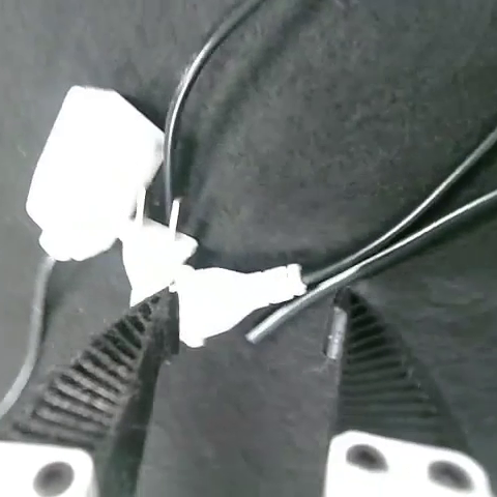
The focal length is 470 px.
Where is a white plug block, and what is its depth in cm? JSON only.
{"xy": [100, 157], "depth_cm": 14.5}
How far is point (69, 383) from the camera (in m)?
0.093
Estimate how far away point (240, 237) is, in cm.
14.9
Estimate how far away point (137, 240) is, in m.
0.153
